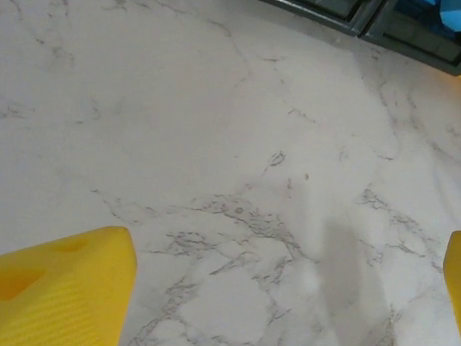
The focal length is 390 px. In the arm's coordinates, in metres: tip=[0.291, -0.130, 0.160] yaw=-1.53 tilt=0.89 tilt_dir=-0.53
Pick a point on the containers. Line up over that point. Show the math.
Containers: pixel (407, 39)
Spot straight below the gripper: (143, 222)
Gap right in the image: about 0.185 m
Gap up in the image: about 0.142 m
Image right, in the arm's axes = (cos(yaw), sin(yaw)) = (cos(-1.53), sin(-1.53)) = (0.041, -0.999)
Image up, in the arm's axes = (-sin(yaw), cos(yaw)) = (0.999, 0.041)
Move = gap right * image right + gap up * image up = 0.185 * (0.041, -0.999) + 0.142 * (0.999, 0.041) = (0.149, -0.179) m
Goal = tip + move = (0.291, -0.130) + (0.149, -0.179) = (0.440, -0.309) m
Length of the move = sqrt(0.149^2 + (-0.179)^2) = 0.233 m
Lined up before moving (within 0.02 m)? 0.233 >= 0.02, so no
